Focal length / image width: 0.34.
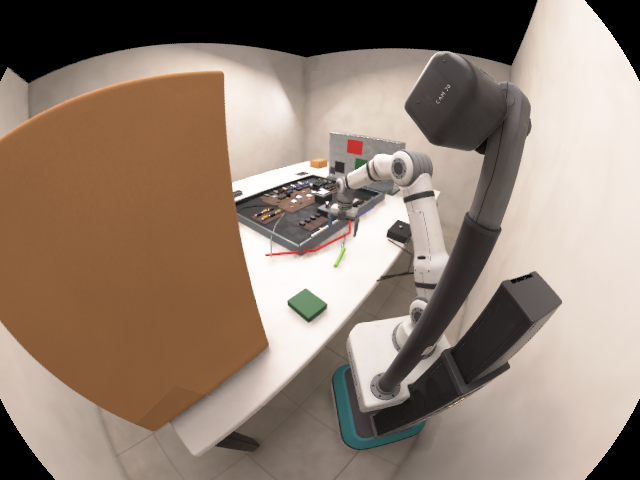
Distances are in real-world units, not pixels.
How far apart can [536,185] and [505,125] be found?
3.978 ft

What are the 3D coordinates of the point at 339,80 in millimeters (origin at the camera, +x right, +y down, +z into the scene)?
(333, -2720, 2964)

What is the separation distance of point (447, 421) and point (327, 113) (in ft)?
13.892

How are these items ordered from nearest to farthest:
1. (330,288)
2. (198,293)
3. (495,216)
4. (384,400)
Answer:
1. (495,216)
2. (198,293)
3. (384,400)
4. (330,288)

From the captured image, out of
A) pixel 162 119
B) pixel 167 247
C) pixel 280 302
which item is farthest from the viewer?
pixel 280 302

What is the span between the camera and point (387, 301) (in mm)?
1738

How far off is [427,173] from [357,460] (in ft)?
4.527

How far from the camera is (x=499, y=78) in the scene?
150.1 centimetres

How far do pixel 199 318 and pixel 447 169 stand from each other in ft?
10.759

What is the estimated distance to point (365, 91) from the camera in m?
2.816

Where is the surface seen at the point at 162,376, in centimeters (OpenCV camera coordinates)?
(-35.9, 31.1, 32.7)

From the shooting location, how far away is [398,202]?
5.635 ft

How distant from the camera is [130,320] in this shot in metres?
0.253

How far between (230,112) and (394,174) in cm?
305.7

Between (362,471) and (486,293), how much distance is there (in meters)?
1.397

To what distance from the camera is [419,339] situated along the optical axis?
318 mm

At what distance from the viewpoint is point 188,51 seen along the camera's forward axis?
162.1 centimetres

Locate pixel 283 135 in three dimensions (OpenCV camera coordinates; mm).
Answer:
(-661, -1892, 3549)

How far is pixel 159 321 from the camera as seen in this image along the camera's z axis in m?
0.305

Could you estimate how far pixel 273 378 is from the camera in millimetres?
553

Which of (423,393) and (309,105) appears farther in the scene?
(309,105)

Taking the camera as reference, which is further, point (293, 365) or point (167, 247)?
point (293, 365)

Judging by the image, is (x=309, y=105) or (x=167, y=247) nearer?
(x=167, y=247)
